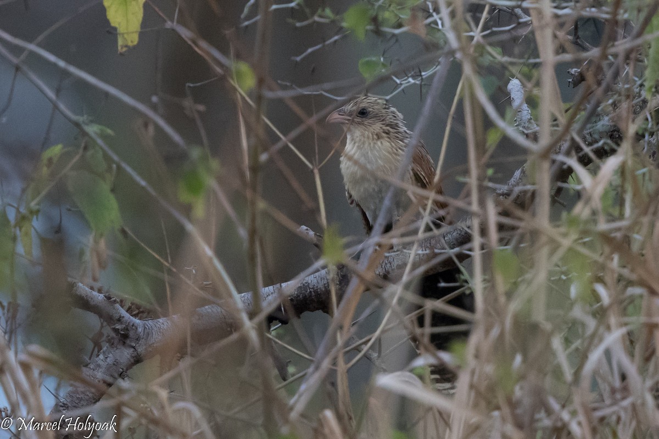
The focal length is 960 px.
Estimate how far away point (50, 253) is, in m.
0.878
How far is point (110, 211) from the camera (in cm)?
81.4
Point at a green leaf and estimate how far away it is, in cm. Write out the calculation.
Position in the image: (196, 180)
Edge pixels: (192, 214), (201, 149)
Apparent span = √((201 − 192)² + (214 − 149)²) = 66 px
Real span ≈ 4.5 cm
Depth = focal length × real span ÷ apparent span = 960 × 4.5 ÷ 66 = 65.5 cm
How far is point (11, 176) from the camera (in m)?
0.878
